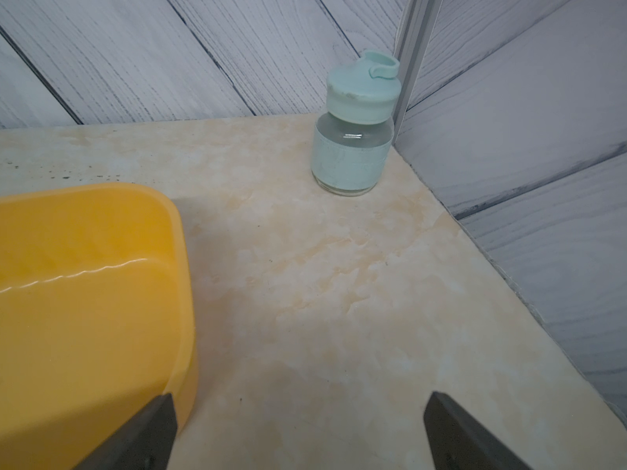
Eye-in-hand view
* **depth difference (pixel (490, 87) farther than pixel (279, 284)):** 9cm.
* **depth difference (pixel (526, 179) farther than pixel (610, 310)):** 5cm.
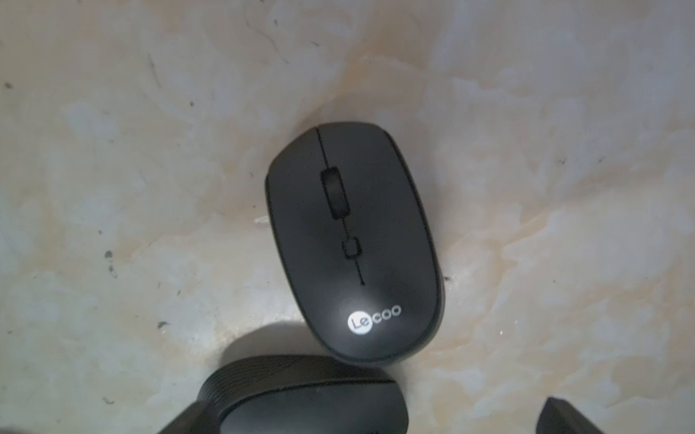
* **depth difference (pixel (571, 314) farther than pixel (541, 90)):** 3cm.
